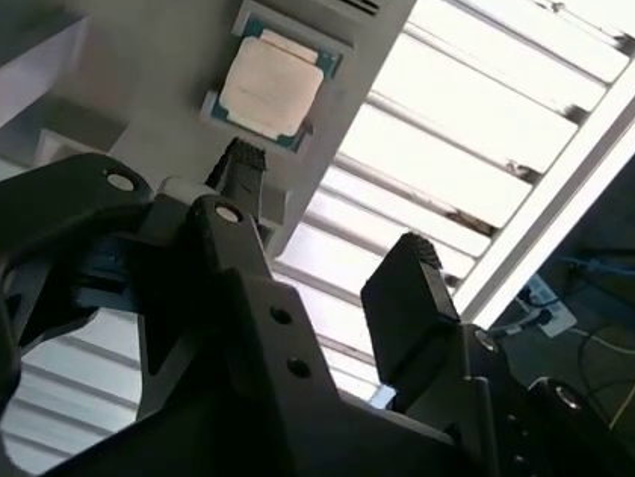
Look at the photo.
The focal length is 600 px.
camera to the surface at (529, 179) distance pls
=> 34.5 centimeters
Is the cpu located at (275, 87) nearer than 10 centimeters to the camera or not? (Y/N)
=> N
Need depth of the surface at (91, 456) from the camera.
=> 6.5 centimeters
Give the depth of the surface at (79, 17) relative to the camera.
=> 28.5 centimeters
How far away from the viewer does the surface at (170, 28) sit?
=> 29.1 centimeters
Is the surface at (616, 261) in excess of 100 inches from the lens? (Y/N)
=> N
